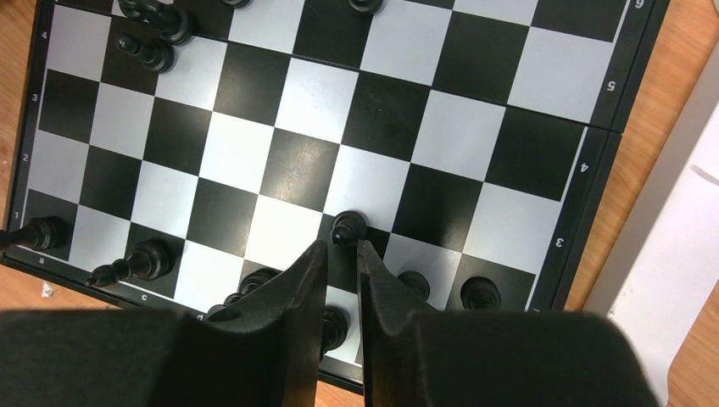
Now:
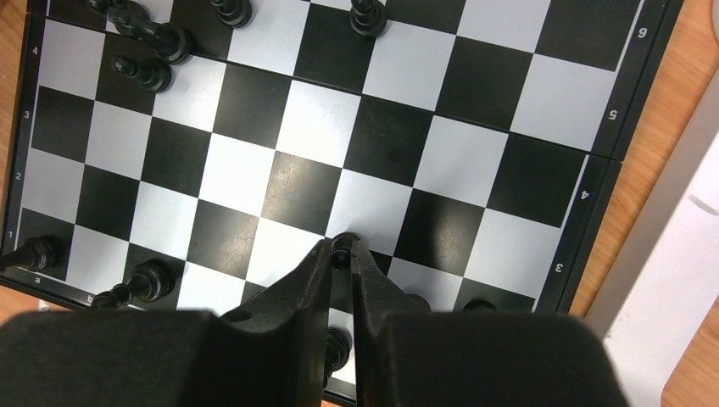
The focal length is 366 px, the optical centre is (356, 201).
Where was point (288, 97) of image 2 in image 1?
[287, 75]
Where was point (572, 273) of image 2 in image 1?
[573, 248]
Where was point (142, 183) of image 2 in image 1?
[144, 162]
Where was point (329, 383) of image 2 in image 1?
[324, 362]
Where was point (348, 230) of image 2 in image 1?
[347, 207]
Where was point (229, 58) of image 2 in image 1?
[230, 37]
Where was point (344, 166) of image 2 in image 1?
[342, 142]
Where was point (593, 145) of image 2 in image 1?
[592, 117]
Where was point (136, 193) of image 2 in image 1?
[138, 173]
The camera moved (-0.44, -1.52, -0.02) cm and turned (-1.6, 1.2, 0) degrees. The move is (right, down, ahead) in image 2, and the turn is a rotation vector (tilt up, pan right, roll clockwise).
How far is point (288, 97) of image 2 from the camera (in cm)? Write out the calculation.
Same point in image 1: (287, 75)
Lens distortion: small
Without the rotation = (287, 75) rotated by (1.6, -1.2, 0) degrees = (278, 63)
Parallax in y = 63 - 97 = -34 px
Pixels from centre = 63 - 201 = -138 px
Depth = (focal length · move down - pixels from centre · move ahead) / parallax = (366 · (-1.52) - (-138) · (-0.02)) / (-34) = (-556.32 - 2.76) / (-34) = -559.08 / (-34) = 16.4 cm
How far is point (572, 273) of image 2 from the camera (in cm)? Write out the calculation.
Same point in image 1: (573, 248)
Lens distortion: small
Without the rotation = (573, 248) rotated by (1.6, -1.2, 0) degrees = (562, 237)
Parallax in y = 237 - 273 = -36 px
Pixels from centre = 237 - 201 = 36 px
Depth = (focal length · move down - pixels from centre · move ahead) / parallax = (366 · (-1.52) - 36 · (-0.02)) / (-36) = (-556.32 - (-0.72)) / (-36) = -555.6 / (-36) = 15.4 cm
